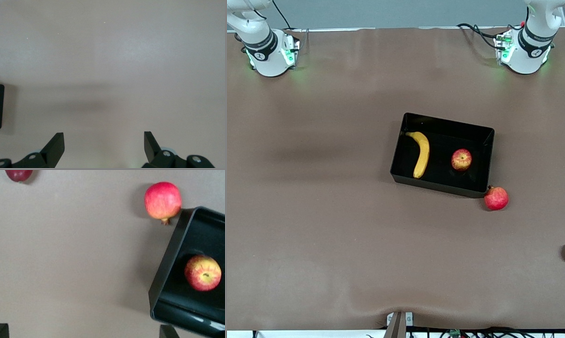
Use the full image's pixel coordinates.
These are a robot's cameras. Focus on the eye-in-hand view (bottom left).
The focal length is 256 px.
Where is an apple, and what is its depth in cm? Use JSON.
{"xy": [202, 273], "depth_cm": 52.7}
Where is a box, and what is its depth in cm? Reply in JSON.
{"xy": [168, 272], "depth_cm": 49.8}
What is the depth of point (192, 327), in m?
0.56
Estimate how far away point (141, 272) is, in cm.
60.3
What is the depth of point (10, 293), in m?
0.63
